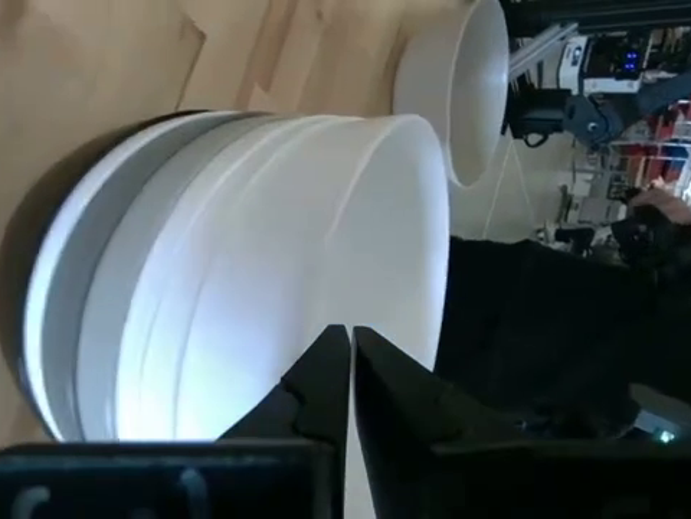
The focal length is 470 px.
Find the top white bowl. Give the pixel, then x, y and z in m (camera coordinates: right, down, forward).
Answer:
[274,260], at (-0.018, 0.000, 0.115)

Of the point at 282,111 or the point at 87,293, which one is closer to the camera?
the point at 87,293

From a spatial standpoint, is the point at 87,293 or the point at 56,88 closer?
the point at 87,293

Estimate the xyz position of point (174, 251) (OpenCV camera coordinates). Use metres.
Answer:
(-0.045, -0.002, 0.119)

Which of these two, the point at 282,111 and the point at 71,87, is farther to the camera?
the point at 282,111

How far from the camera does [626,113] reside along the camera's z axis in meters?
0.709

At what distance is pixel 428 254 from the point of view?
21.2 centimetres

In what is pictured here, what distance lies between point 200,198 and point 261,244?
22 mm

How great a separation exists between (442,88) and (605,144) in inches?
18.74

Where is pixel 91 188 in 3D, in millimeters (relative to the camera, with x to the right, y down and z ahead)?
(-80, -23, 141)

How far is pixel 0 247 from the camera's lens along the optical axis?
0.172 m

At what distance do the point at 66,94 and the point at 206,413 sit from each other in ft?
0.495

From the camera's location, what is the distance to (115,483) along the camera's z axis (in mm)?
34

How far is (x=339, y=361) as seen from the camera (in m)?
0.084

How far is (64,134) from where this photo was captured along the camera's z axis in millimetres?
185

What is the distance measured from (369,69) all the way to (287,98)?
0.364 feet

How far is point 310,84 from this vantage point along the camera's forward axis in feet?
1.052

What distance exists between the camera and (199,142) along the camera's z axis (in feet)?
0.462
